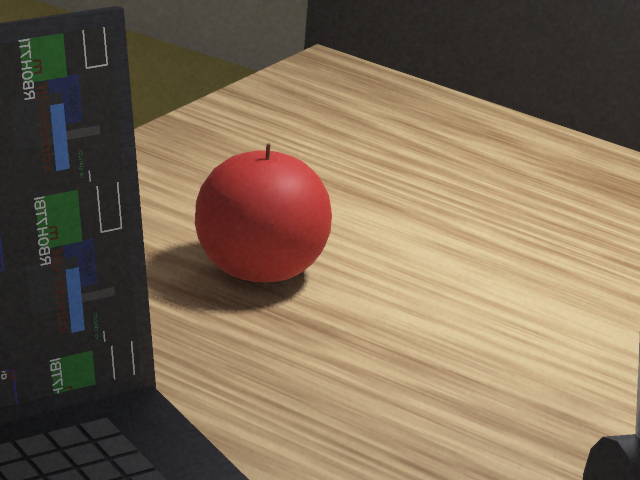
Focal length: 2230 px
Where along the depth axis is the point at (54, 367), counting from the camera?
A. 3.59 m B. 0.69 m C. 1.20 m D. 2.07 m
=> C
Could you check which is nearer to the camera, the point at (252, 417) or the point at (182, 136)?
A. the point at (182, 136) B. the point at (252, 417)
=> B
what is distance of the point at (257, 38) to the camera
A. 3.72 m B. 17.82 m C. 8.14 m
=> A
